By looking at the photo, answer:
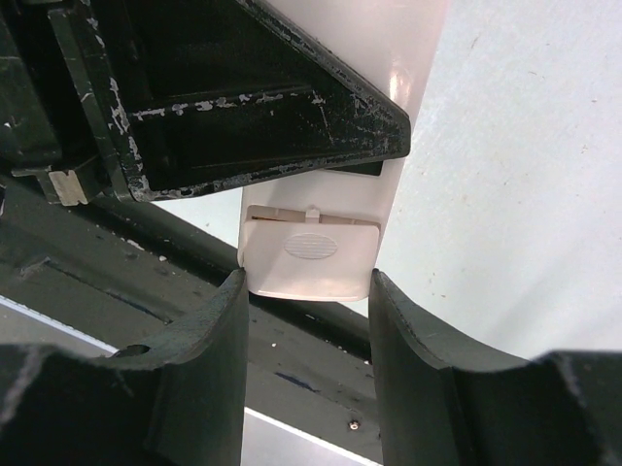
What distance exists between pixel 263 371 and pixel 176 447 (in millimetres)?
325

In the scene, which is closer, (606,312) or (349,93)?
(349,93)

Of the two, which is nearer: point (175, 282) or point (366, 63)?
point (366, 63)

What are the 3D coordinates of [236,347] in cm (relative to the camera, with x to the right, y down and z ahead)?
(-2.2, 3.1, 10.6)

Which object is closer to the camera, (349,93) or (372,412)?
(349,93)

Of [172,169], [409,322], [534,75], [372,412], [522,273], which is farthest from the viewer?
[372,412]

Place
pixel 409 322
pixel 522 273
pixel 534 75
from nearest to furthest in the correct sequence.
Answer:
pixel 409 322
pixel 534 75
pixel 522 273

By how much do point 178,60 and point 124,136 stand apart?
25 mm

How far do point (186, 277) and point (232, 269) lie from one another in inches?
1.64

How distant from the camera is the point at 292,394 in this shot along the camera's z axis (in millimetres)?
388

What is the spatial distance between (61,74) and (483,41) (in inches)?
9.76

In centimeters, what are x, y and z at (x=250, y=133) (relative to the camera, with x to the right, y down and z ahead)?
(-1.9, -3.0, 11.3)

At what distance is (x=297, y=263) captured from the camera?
5.57 inches

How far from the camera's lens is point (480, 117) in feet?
0.878

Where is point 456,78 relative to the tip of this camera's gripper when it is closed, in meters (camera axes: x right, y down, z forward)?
(0.097, -0.125, 0.108)

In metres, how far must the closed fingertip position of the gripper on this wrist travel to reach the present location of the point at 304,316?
0.213

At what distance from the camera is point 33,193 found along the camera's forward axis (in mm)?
304

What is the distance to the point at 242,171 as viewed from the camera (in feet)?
0.382

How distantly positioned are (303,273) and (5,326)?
14.99 inches

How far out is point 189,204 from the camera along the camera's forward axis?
307 mm

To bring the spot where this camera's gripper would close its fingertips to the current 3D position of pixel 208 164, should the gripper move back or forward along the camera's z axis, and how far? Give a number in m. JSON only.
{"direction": "back", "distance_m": 0.033}

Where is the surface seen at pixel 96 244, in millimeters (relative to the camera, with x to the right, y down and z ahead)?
(-187, 7, 322)

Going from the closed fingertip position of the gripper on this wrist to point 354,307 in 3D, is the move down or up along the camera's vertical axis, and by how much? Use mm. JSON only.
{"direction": "down", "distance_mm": 48}

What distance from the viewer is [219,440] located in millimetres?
87

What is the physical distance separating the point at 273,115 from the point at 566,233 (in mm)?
288

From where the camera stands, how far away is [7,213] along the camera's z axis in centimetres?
31.2

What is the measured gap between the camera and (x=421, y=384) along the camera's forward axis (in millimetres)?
71
